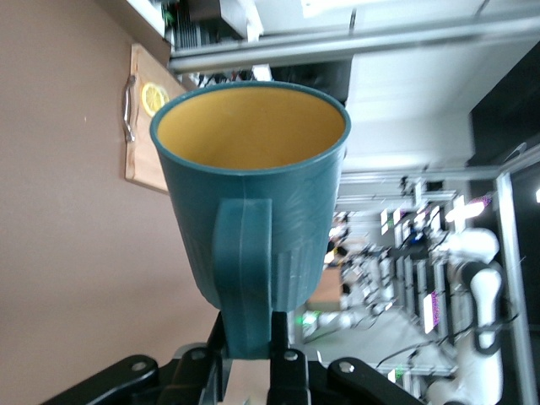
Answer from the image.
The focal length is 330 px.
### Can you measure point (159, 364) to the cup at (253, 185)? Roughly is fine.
Approximately 63 cm.

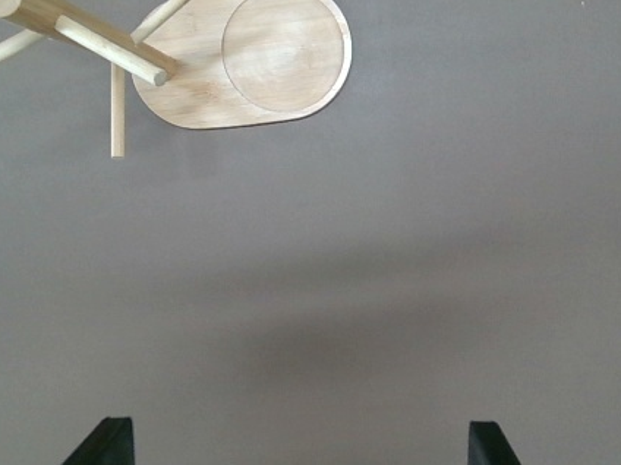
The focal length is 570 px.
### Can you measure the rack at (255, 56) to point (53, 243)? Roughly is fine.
Approximately 29 cm.

